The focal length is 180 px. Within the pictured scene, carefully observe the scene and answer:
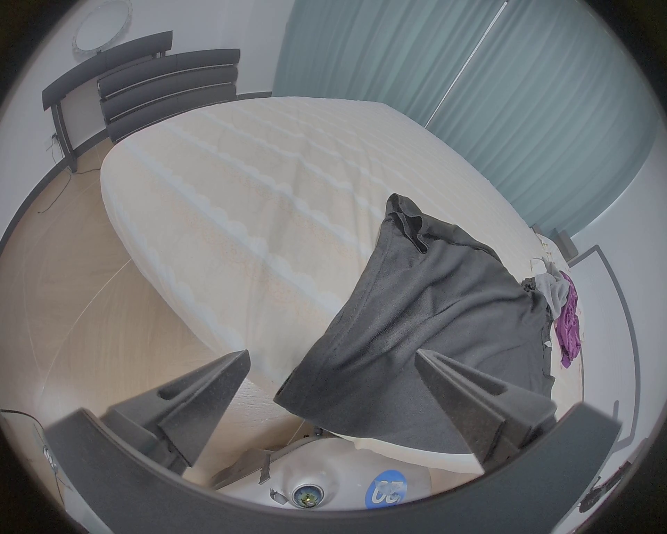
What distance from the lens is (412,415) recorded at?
124 mm

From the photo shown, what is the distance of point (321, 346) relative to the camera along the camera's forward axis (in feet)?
0.44

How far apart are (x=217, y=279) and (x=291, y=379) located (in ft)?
0.33

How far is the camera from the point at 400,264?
191mm

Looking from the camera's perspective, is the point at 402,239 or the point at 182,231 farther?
the point at 402,239

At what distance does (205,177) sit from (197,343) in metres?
0.47

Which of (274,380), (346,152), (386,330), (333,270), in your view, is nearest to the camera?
(274,380)

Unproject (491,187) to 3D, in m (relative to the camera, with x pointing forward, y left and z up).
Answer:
(0.812, -0.957, 0.480)

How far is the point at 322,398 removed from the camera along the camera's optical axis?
12.0 cm

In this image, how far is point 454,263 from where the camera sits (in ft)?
0.76

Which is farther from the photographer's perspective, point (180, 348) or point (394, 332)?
point (180, 348)

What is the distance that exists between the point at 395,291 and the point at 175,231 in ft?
0.73

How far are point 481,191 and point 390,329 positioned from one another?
826mm

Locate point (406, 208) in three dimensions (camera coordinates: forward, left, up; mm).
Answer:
(236, -103, 83)

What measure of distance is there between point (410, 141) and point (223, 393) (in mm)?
770

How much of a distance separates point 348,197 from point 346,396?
225 mm

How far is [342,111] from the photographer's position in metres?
0.48

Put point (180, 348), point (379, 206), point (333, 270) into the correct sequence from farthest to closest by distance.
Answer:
1. point (180, 348)
2. point (379, 206)
3. point (333, 270)

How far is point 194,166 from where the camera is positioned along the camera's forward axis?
0.578 feet

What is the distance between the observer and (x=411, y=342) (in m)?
0.15

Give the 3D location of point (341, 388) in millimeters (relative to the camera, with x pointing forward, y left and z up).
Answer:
(126, -7, -96)

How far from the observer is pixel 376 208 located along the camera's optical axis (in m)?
0.24

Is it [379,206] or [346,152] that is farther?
[346,152]
